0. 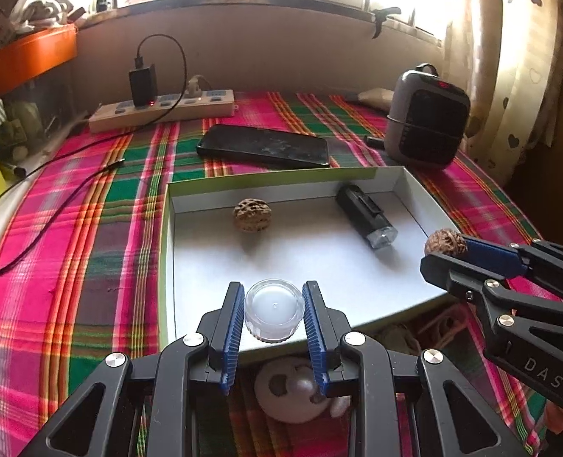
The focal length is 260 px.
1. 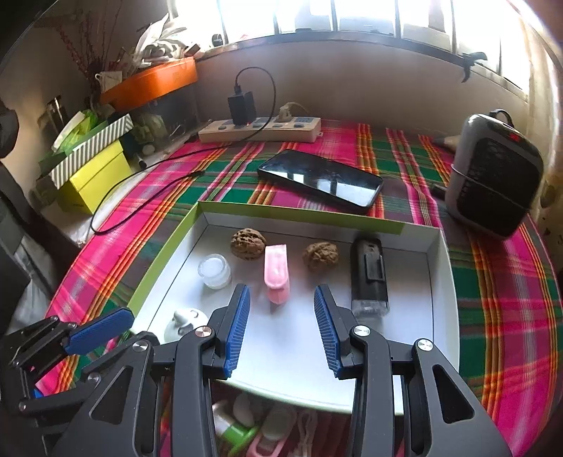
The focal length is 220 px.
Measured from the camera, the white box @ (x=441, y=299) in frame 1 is 12.9 cm away.
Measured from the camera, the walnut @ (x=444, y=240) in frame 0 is 13.3 cm away.
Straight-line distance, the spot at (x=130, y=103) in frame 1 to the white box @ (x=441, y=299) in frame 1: 63.4 cm.
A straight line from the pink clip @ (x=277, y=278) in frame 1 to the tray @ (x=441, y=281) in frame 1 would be 13.3 cm long.
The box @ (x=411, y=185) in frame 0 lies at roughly 24.8 cm from the camera.
